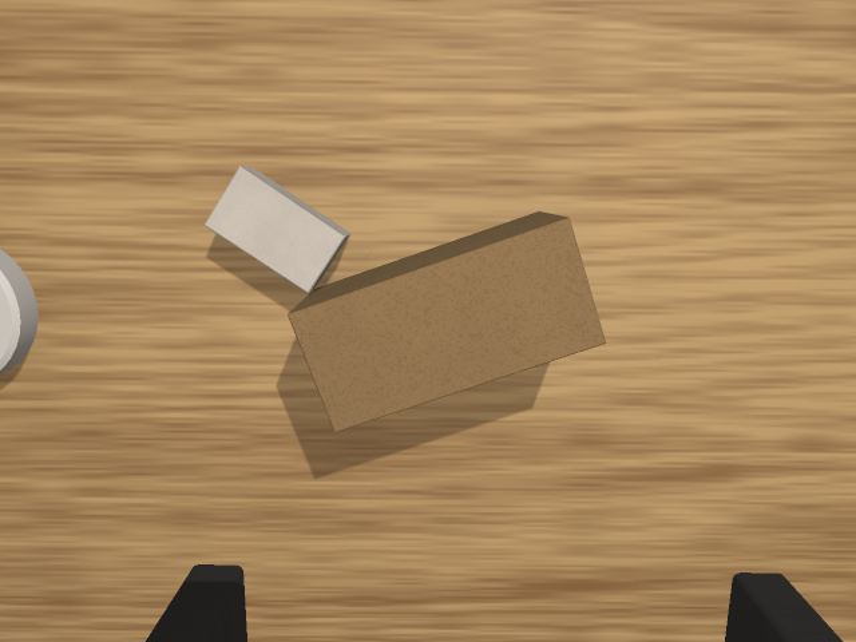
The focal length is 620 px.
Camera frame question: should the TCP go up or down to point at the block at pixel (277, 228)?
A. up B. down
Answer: A.
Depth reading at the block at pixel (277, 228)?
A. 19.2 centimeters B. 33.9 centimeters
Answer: B.
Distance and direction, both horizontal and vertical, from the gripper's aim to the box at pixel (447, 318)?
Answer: Left by 0.3 centimeters and up by 1.4 centimeters.
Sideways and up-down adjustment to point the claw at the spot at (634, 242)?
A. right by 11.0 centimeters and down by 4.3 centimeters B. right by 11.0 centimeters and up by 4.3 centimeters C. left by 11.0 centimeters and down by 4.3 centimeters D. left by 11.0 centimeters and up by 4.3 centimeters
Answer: B.
